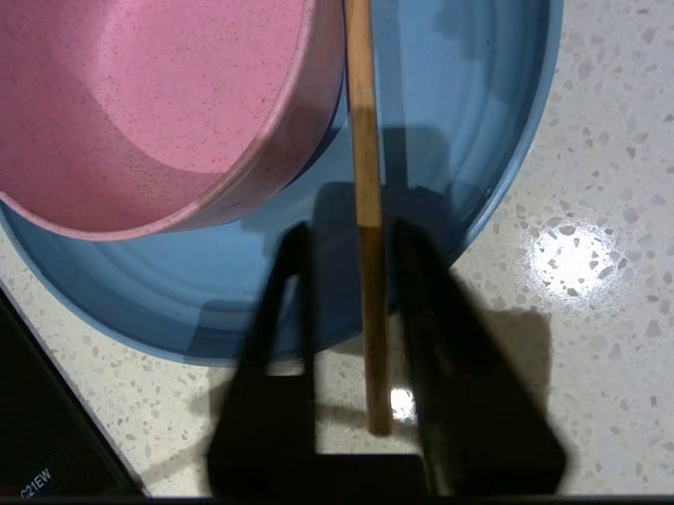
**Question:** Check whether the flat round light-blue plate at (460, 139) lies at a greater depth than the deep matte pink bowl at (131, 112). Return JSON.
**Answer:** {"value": false}

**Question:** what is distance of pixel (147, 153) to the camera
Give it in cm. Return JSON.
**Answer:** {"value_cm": 16.7}

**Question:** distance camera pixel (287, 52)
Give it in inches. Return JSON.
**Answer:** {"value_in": 6.0}

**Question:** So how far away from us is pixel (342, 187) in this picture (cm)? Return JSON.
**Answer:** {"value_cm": 15.4}

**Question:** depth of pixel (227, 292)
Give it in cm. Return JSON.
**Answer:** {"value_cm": 16.5}

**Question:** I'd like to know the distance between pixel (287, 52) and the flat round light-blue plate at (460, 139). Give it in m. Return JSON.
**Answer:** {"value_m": 0.065}

